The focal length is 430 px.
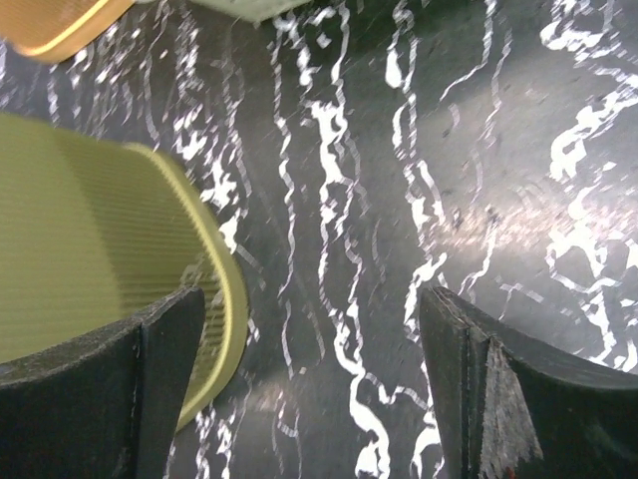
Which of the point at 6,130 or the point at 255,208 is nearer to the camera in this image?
the point at 6,130

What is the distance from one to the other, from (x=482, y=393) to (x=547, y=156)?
20.5cm

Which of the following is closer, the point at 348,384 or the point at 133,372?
the point at 133,372

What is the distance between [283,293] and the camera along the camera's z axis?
319 mm

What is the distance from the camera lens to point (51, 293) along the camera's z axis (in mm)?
220

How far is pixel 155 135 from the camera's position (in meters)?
0.397

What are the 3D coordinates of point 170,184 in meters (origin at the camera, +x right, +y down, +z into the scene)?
(-0.118, -0.044, 0.351)

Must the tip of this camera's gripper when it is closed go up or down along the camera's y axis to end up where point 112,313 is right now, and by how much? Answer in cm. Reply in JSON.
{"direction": "down", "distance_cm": 2.2}

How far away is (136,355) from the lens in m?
0.096

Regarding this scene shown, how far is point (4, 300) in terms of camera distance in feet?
0.670

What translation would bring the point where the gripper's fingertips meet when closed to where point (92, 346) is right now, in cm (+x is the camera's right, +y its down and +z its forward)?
(-4.4, 0.3, -6.0)

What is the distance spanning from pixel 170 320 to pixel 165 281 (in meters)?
0.171

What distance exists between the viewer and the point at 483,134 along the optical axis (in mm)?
266

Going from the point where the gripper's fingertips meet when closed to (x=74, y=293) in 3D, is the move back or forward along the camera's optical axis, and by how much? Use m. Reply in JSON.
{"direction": "forward", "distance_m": 0.080}

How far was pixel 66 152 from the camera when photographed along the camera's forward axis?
0.289m

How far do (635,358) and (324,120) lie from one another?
24.3cm

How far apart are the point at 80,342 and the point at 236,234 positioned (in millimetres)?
255

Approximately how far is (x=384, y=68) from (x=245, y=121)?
0.119 m

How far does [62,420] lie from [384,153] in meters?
0.256

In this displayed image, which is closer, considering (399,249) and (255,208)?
(399,249)

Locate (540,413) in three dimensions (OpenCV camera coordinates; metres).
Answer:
(0.034, 0.026, 0.064)

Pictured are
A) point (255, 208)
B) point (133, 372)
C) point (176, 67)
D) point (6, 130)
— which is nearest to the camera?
point (133, 372)

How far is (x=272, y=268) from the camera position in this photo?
1.068ft

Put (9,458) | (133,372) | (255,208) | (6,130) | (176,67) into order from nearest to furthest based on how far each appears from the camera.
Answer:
(9,458), (133,372), (6,130), (255,208), (176,67)

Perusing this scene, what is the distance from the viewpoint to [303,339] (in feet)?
1.011

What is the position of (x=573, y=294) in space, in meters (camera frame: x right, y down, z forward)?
(0.142, 0.031, 0.235)

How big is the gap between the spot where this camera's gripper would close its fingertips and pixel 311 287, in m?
0.161
